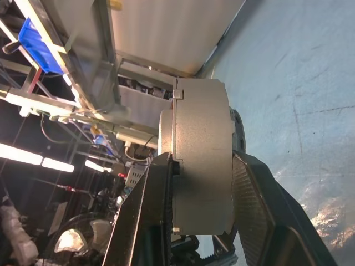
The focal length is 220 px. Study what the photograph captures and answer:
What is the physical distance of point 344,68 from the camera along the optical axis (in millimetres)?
190

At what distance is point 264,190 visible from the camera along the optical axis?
0.07 metres

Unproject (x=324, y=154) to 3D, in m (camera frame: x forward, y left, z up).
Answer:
(0.186, -0.130, -0.018)

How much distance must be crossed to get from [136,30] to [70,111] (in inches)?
15.25

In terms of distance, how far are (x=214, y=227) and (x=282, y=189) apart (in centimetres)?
4.3

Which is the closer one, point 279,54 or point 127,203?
point 127,203

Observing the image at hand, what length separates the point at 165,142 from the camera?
103mm

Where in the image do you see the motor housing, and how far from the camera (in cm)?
(201, 150), 9.2 cm

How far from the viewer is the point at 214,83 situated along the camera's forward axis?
0.11 metres

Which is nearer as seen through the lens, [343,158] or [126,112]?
[343,158]

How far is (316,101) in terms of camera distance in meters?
0.21

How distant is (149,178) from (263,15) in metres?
0.46

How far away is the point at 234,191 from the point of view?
3.51 inches

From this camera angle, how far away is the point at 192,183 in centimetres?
9.2

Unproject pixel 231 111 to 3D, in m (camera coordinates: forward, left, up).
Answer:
(0.103, -0.027, 0.011)

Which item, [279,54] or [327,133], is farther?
[279,54]

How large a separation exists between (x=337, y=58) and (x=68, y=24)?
472 millimetres

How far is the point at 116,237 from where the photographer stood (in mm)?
59
